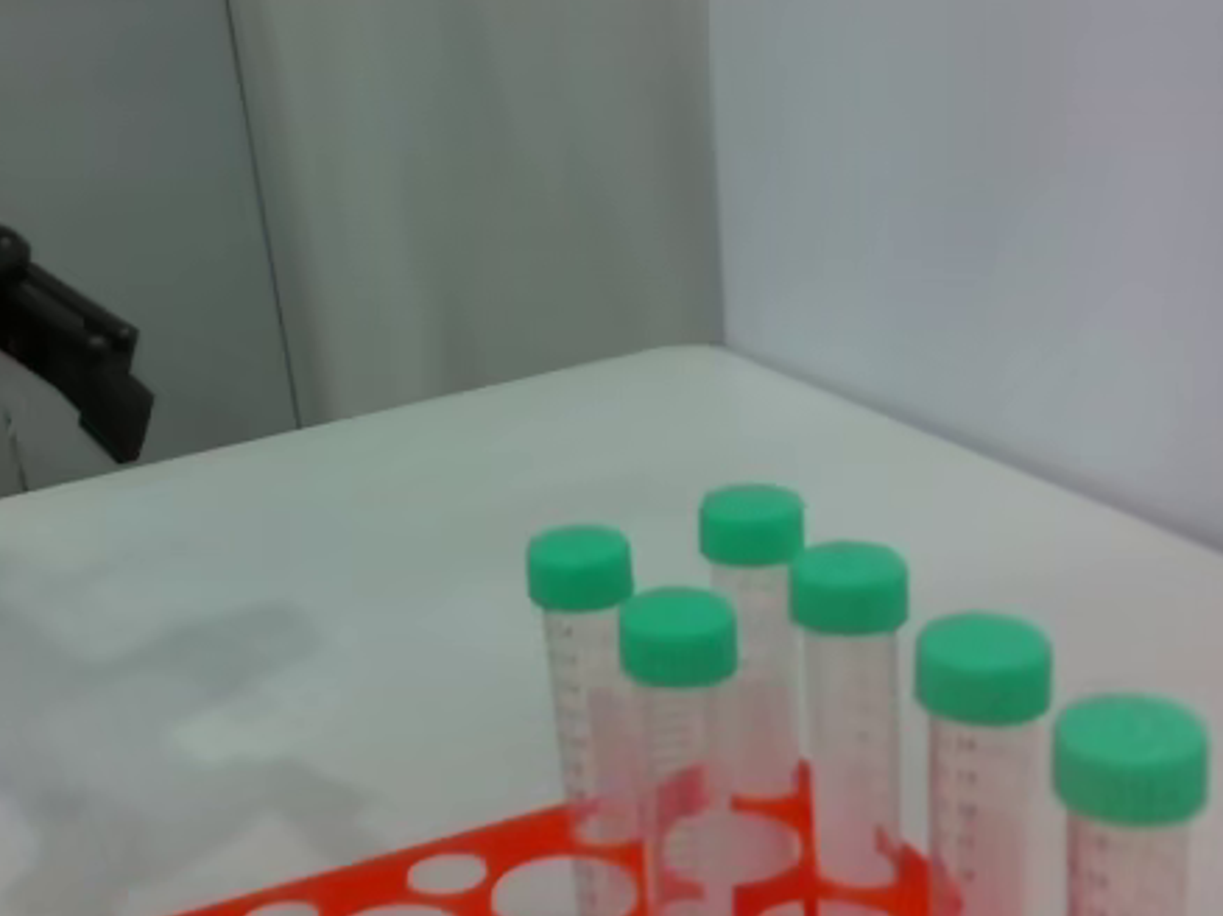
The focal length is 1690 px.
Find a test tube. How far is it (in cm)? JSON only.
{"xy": [850, 587], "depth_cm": 32.6}
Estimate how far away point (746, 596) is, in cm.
36.3
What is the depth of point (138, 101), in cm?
189.4
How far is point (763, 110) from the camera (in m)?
0.852
